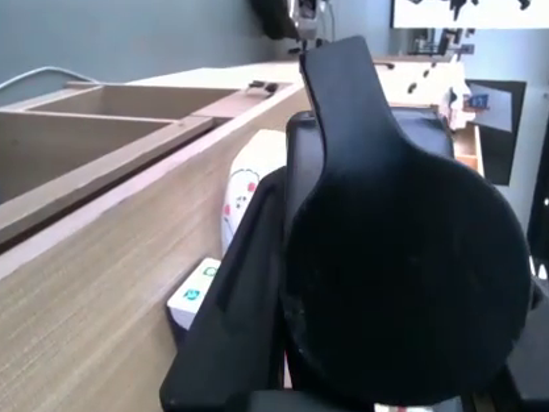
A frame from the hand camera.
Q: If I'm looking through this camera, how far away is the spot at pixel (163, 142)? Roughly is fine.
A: 0.61 metres
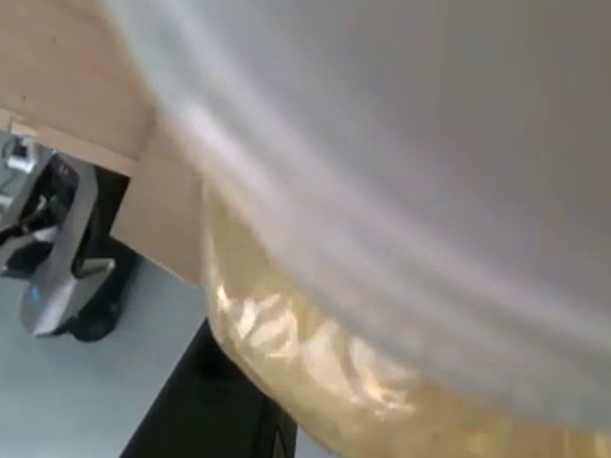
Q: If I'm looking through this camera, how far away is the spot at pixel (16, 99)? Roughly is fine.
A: 0.60 metres
